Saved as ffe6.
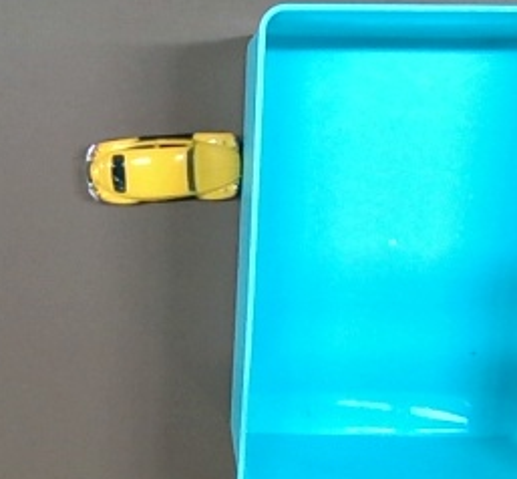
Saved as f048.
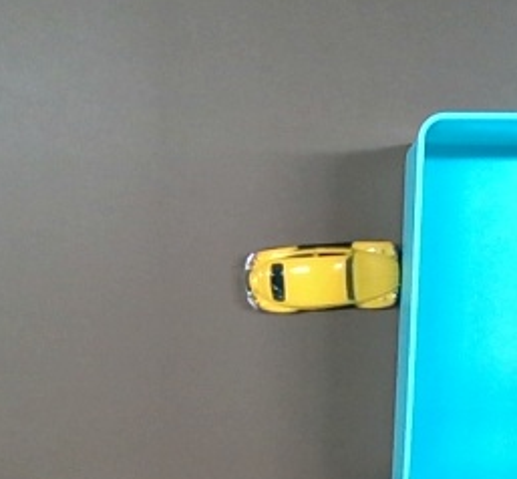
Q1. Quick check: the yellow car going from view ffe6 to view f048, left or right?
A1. right

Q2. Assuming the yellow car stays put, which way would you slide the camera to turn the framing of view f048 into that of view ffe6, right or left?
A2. right

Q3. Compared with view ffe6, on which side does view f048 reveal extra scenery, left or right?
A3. left

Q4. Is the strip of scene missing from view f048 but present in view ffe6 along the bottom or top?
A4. bottom

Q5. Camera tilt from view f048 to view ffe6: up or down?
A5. down

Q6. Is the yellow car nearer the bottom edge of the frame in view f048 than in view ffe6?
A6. yes

